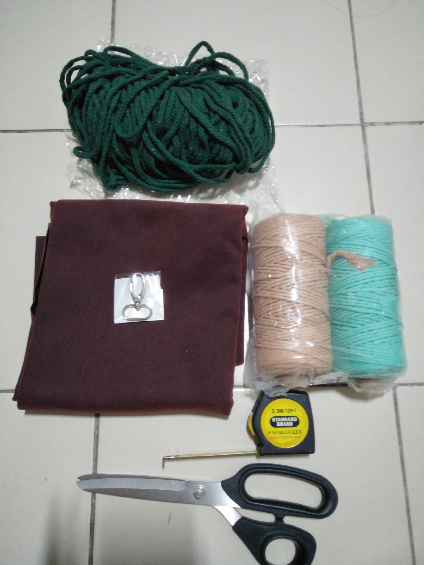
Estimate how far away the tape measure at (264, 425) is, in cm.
31.5
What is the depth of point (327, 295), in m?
0.28
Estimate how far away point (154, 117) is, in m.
0.33
